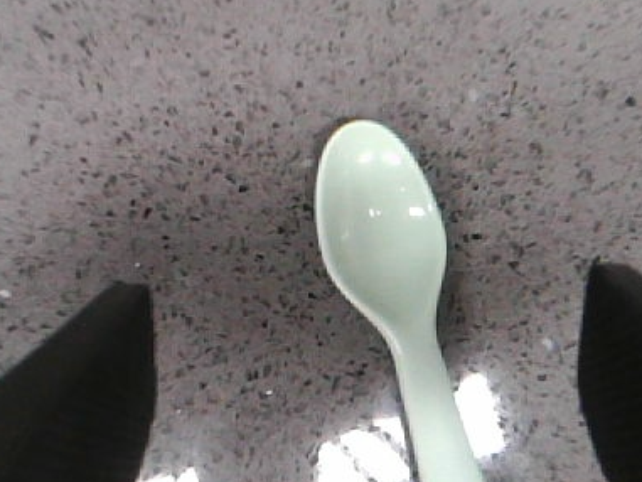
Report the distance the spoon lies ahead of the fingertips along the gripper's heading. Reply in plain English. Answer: Something like 9.6 centimetres.
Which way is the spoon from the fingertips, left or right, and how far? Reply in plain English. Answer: Should be 0.5 centimetres right.
